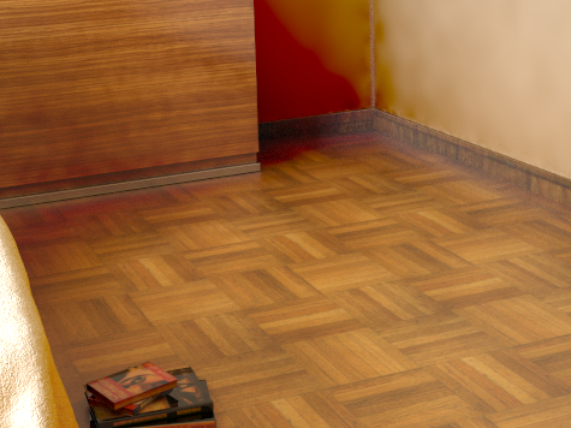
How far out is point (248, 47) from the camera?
4.26 meters

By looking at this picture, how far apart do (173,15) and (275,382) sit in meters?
1.88

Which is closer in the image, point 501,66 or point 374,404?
point 374,404

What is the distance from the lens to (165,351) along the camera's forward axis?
2.84 meters

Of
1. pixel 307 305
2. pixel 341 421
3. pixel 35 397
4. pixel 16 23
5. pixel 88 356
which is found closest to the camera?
pixel 35 397

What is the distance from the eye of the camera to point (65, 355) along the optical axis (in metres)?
2.82

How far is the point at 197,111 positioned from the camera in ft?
13.9

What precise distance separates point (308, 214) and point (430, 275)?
698mm

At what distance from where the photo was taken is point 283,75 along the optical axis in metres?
4.85

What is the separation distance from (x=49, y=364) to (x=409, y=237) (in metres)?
1.84

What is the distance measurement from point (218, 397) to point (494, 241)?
135 cm

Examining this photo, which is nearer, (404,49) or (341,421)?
(341,421)

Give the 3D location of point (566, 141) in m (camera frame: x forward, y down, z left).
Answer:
(3.88, -0.26, -0.99)

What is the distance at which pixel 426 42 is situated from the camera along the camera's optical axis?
4586 millimetres

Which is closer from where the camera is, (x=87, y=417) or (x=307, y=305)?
(x=87, y=417)

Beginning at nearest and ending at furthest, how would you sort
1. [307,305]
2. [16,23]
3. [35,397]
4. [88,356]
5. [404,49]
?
[35,397]
[88,356]
[307,305]
[16,23]
[404,49]

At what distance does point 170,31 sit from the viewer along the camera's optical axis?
13.4 feet

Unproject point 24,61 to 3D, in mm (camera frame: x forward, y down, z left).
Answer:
(3887, -562, 976)

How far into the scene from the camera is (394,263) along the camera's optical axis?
342 cm

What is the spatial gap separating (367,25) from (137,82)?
134 cm

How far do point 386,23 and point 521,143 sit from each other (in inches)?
40.8

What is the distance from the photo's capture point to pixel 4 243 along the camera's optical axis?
2.22 m

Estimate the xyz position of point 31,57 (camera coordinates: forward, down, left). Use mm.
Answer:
(3895, -581, 951)
